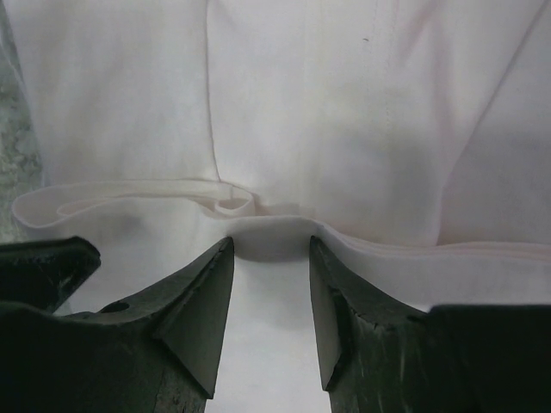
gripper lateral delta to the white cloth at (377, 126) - right: 40 millimetres
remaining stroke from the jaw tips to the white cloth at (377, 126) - 21 millimetres
